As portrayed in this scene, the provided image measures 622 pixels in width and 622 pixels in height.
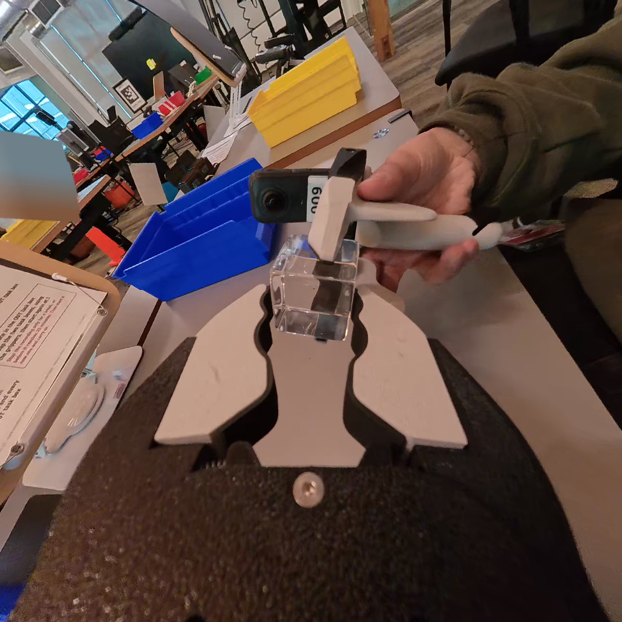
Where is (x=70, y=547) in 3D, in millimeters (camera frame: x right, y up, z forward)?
(-42, -41, 45)

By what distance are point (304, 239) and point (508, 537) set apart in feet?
0.397

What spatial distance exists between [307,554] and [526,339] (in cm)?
25.9

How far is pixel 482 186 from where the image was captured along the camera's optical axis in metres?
0.223

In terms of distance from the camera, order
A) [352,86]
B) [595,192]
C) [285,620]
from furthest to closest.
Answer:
[352,86], [595,192], [285,620]

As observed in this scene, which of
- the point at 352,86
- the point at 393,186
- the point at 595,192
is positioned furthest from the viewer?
the point at 352,86

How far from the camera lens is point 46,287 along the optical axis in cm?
38.4

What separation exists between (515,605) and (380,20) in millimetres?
4233

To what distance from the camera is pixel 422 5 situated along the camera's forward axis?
3631mm

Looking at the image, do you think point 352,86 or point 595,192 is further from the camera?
point 352,86

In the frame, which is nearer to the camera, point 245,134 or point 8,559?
point 8,559

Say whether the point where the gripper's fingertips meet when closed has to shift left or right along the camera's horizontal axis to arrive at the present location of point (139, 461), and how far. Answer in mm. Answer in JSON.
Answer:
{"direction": "left", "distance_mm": 37}

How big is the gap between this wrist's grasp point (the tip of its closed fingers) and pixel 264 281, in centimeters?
30.8

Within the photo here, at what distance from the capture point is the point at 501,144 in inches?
8.41

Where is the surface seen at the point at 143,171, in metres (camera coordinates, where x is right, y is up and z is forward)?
(-1.890, 1.573, 2.936)

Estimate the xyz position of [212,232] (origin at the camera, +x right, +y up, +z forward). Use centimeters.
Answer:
(-15.0, 11.9, 39.6)

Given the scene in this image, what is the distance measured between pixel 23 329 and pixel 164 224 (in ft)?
1.164

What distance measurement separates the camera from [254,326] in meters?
0.097

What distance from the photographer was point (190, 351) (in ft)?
0.281

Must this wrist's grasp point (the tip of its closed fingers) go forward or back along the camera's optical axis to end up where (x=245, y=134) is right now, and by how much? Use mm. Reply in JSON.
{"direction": "forward", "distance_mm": 860}

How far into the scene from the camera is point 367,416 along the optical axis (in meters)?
0.068

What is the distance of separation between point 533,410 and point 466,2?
4750 millimetres

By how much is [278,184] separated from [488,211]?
0.166m

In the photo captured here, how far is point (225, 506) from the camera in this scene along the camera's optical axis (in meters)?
0.047

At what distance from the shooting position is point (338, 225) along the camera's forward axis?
0.380ft

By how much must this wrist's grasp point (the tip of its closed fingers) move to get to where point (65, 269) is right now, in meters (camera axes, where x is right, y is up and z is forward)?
(-0.389, 0.055, 0.270)

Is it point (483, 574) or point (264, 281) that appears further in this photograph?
point (264, 281)
